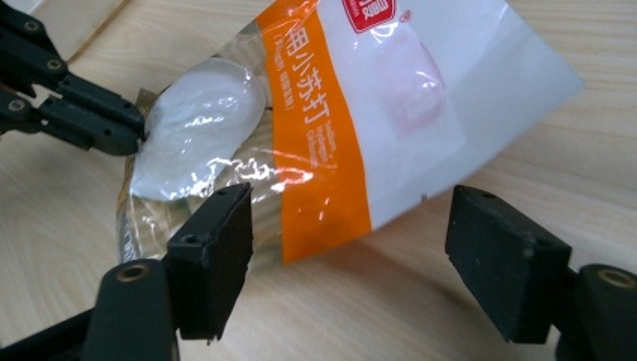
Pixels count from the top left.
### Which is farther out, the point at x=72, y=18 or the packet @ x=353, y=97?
the point at x=72, y=18

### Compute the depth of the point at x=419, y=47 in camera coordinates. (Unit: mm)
117 millimeters

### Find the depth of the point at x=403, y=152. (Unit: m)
0.11 meters

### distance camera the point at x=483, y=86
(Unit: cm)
10 centimeters

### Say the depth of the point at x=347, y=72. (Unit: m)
0.14 meters

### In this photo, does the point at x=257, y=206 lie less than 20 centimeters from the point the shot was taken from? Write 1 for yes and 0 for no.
1

